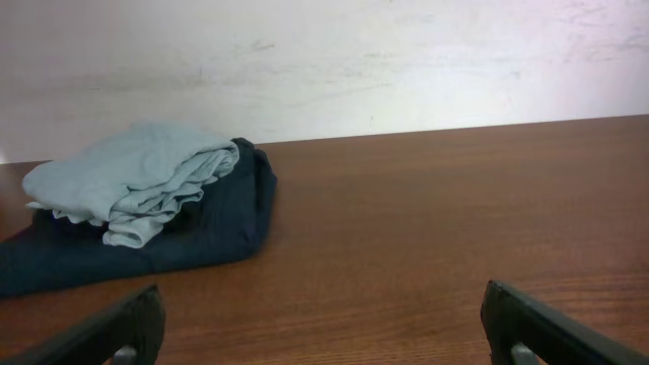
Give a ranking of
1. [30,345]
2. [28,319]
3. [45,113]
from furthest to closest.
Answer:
[45,113], [28,319], [30,345]

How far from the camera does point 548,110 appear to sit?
2.076 feet

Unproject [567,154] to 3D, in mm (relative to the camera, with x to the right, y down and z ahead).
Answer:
(387, -46, 521)

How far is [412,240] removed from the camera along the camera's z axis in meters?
0.367

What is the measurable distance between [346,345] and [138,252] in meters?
0.211

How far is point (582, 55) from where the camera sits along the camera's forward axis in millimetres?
584

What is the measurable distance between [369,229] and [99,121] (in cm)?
51.1

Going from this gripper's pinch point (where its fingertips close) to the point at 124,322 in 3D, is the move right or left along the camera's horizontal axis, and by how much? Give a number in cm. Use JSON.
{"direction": "left", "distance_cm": 4.6}

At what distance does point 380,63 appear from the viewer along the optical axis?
56.3 centimetres

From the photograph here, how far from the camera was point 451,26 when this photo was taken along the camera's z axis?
543 millimetres

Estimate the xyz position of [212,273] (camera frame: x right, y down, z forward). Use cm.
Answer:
(-11.6, 9.2, 33.8)

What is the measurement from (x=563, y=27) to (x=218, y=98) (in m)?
0.605

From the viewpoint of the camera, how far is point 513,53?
57.3 centimetres

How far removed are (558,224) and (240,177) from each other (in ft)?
1.264

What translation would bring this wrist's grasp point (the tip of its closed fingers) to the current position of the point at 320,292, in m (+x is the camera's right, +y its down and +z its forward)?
(-0.003, 0.069, 0.215)

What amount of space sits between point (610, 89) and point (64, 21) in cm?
95.1

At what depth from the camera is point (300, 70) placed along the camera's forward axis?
0.558 m

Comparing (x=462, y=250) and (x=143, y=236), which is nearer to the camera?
(x=143, y=236)

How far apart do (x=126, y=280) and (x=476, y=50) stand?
2.012 feet

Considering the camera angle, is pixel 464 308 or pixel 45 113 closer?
pixel 464 308

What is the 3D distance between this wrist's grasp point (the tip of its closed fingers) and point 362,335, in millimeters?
200

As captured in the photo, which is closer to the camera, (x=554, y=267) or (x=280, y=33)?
(x=554, y=267)

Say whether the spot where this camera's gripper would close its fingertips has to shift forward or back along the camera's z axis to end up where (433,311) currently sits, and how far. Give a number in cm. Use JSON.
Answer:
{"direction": "forward", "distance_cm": 19.1}

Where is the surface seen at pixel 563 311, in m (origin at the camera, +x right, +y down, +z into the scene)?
(0.203, 0.110, 0.278)

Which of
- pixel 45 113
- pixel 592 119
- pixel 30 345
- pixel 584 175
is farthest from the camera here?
pixel 592 119

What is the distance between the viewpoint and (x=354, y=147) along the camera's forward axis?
585 mm

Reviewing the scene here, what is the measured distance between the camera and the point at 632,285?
29.9cm
